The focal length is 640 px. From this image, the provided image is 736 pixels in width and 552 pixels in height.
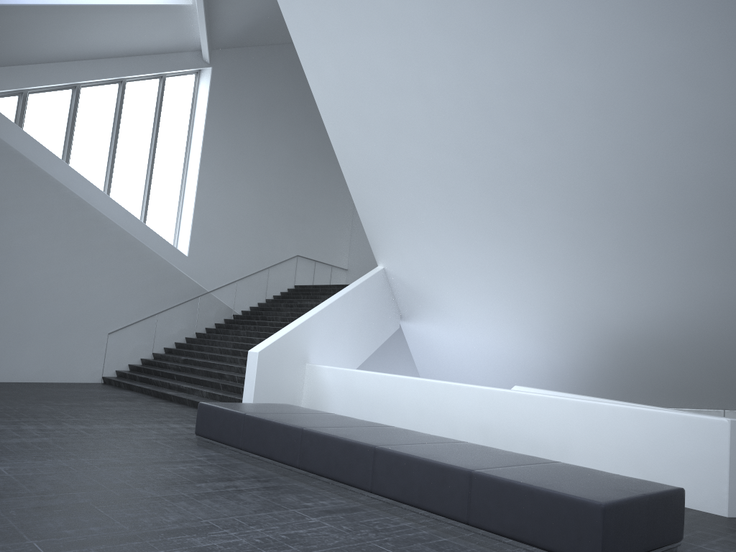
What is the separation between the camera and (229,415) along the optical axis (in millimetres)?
8020

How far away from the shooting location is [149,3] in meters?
15.2

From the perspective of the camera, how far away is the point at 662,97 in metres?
7.85

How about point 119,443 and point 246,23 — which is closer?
point 119,443

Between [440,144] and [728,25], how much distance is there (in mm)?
5445

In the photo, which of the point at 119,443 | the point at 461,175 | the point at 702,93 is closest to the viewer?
the point at 702,93

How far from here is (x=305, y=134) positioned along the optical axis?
23.5m

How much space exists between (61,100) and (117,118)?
1569mm

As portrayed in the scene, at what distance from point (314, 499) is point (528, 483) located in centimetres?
221

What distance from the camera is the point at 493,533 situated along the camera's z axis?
5.54 meters

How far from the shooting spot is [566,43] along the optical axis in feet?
27.1

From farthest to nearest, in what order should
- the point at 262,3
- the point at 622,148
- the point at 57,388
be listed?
the point at 262,3 > the point at 57,388 > the point at 622,148

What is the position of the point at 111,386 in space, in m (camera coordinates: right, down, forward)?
(-6.31, 2.72, 15.70)

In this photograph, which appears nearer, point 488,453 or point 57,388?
point 488,453

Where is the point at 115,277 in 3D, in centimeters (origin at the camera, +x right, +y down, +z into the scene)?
(-660, 5, 1665)

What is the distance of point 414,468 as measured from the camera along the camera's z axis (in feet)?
18.8

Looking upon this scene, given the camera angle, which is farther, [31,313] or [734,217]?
[31,313]

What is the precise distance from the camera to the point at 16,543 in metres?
4.19

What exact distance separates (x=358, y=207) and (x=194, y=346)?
615 cm

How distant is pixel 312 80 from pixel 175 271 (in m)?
7.93

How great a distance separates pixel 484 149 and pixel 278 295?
13.0 meters

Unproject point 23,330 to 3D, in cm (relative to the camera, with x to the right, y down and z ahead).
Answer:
(-788, 126, 1458)

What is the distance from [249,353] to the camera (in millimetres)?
11560
